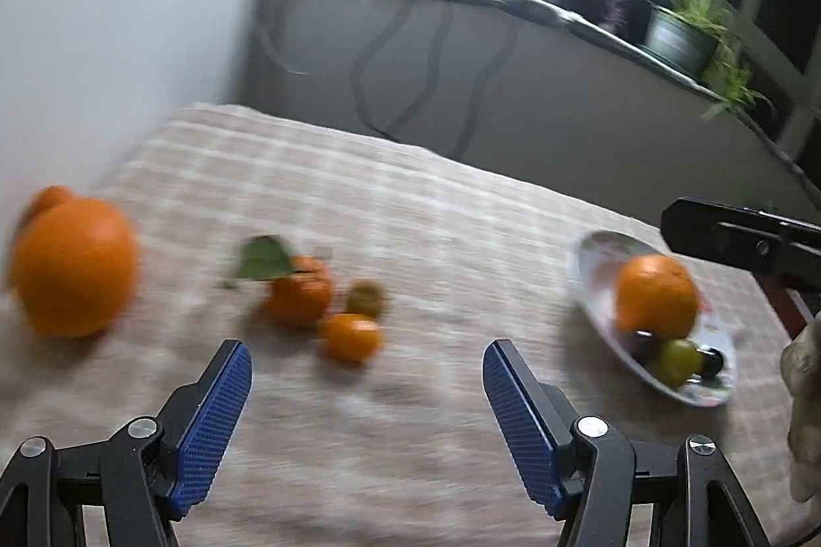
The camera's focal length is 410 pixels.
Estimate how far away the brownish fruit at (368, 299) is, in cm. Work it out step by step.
Physical size ≈ 2.4 cm
Edges: (345, 293), (387, 304)
Apparent size = √((387 − 345)² + (304 − 293)²) = 43 px
Distance = focal length × physical size / apparent size = 410 × 2.4 / 43 = 22.9 cm
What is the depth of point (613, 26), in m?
1.073
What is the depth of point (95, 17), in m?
0.212
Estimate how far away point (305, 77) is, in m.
0.630
